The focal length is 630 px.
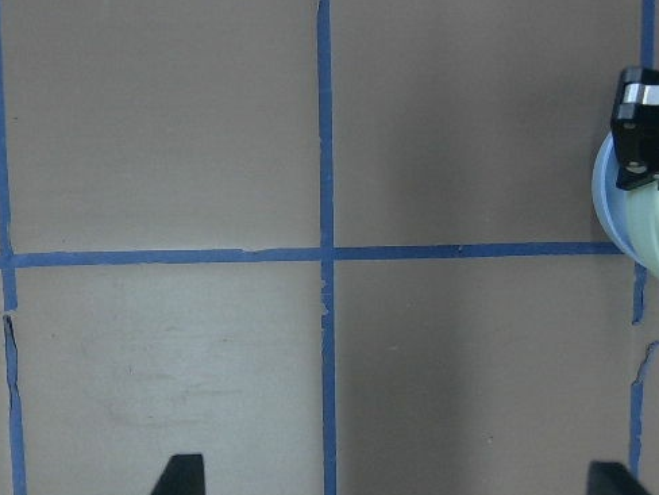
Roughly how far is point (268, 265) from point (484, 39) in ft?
0.76

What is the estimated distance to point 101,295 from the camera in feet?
1.55

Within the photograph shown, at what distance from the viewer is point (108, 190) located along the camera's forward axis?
46.9cm

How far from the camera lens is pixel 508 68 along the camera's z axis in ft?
1.54

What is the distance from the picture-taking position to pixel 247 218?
473mm

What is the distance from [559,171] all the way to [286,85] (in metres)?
0.21

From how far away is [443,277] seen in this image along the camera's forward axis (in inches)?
18.86

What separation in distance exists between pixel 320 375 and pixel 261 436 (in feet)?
0.22

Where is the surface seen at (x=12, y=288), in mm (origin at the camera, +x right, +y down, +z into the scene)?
(-240, 31, 472)

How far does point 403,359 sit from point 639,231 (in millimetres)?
189

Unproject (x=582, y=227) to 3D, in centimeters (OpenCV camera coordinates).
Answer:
(19.2, -1.5, 47.9)

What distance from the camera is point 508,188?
47.6 cm

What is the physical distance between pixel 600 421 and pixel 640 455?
0.04 metres

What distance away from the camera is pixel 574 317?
1.584ft

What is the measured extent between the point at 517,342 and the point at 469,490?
12.3 cm

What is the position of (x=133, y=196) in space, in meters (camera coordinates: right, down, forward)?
(-0.147, -0.038, 0.470)

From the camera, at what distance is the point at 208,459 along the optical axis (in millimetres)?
483

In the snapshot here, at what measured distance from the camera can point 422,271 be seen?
47.8 cm
